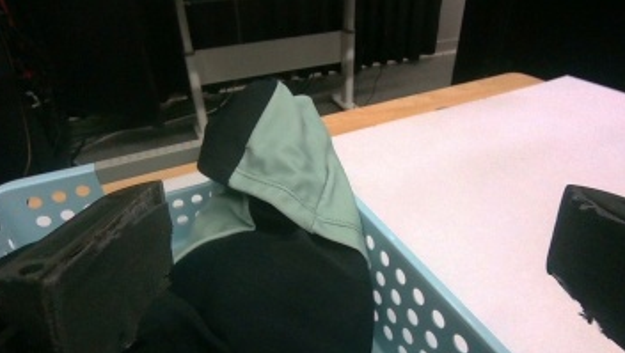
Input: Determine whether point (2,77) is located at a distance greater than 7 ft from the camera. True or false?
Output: false
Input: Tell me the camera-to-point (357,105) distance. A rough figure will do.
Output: The camera is 7 ft from point (357,105).
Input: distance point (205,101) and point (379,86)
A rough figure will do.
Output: approx 3 ft
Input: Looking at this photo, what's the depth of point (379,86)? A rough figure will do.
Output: 8 ft, roughly.
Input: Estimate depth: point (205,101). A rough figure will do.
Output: 7 ft, roughly.
